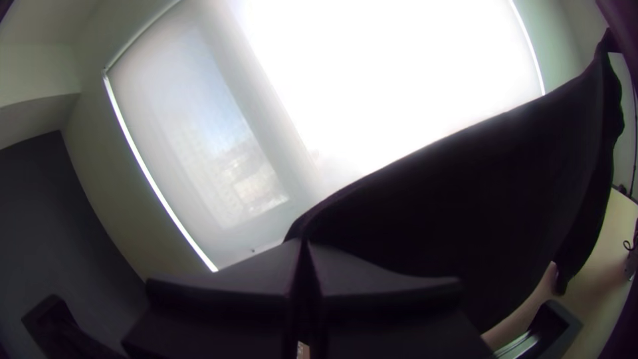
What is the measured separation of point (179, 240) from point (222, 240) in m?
0.235

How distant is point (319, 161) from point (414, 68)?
481 millimetres

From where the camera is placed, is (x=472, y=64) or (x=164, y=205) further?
(x=164, y=205)

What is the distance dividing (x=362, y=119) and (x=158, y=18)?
0.914m

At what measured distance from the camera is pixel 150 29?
629 mm

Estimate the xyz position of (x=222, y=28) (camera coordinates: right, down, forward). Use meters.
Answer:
(-0.283, -0.550, 0.643)

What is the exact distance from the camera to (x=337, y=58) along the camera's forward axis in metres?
0.670

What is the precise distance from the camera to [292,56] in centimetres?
67.7

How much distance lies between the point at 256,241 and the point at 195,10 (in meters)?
0.969

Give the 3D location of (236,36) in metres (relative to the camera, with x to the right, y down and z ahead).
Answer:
(-0.231, -0.510, 0.654)

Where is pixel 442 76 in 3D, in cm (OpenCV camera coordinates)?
(50.5, -39.0, 65.2)

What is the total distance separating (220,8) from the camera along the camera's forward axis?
612mm

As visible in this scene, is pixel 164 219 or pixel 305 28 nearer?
pixel 305 28

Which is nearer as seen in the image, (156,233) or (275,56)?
(275,56)

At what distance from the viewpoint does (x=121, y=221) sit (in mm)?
944

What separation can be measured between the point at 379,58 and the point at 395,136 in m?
0.278

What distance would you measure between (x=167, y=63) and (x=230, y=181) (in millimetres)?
545

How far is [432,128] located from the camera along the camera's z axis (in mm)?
716

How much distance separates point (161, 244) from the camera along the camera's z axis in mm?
969

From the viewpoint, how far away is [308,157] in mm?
785

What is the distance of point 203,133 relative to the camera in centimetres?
77.9
